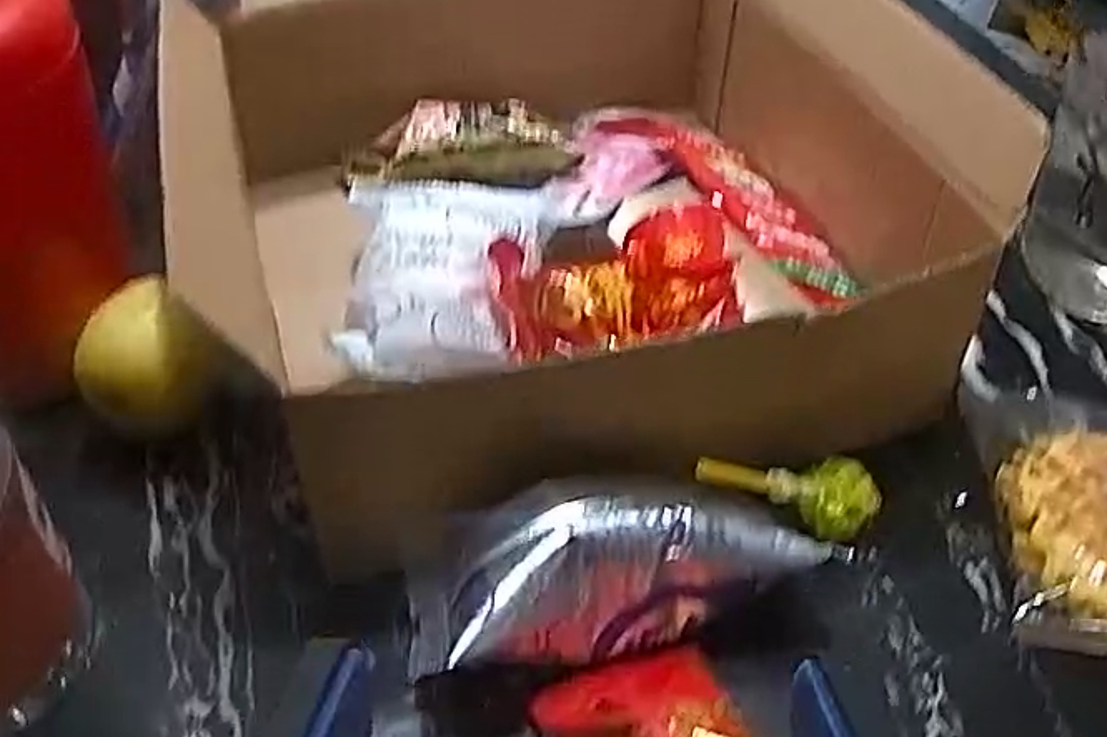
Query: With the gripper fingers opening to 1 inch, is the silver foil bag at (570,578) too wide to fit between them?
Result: yes
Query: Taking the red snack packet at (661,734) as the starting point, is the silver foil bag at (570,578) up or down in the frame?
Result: up
